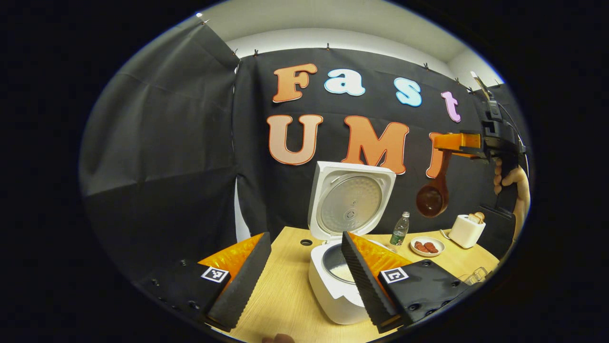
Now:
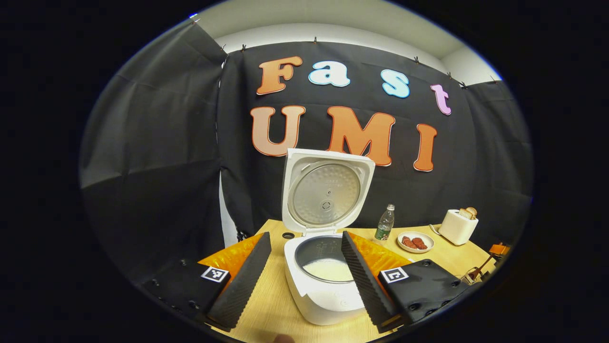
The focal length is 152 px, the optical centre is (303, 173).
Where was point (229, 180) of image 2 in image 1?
[244, 188]
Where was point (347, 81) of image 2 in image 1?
[362, 90]
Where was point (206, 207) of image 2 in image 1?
[222, 214]
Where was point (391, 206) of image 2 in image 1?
[406, 214]
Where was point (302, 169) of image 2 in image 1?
[331, 182]
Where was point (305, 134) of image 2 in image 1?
[323, 143]
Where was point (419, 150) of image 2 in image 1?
[431, 158]
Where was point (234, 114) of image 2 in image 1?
[249, 122]
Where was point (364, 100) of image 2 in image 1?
[379, 109]
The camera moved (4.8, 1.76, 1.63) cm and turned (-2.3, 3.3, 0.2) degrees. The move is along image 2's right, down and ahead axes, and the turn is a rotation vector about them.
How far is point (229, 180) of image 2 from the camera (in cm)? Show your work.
Same point in image 1: (244, 188)
Lens distortion: too large to triangulate
Depth by eye ≈ 90.5 cm
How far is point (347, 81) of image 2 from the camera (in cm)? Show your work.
Same point in image 1: (362, 90)
Lens distortion: too large to triangulate
Depth by eye ≈ 67.0 cm
